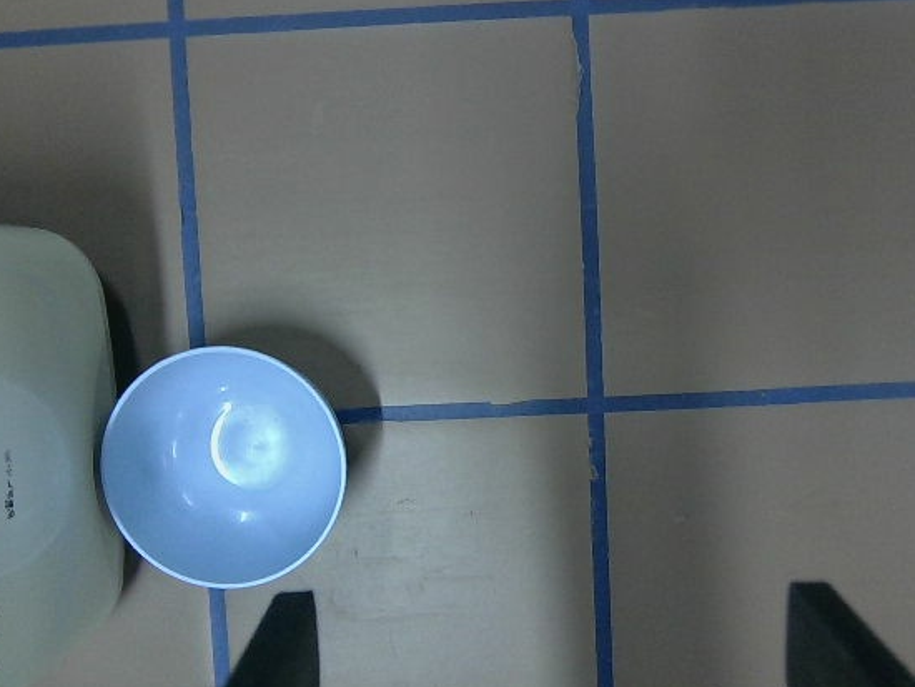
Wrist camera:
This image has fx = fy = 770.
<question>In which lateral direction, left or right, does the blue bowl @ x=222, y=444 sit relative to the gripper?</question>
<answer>left</answer>
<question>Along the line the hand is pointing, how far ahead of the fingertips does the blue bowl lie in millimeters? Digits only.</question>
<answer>307</answer>
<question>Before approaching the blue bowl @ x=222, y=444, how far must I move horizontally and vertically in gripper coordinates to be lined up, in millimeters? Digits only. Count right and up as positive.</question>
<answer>[-177, -50]</answer>
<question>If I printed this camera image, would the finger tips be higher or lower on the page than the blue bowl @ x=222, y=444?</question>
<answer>lower</answer>
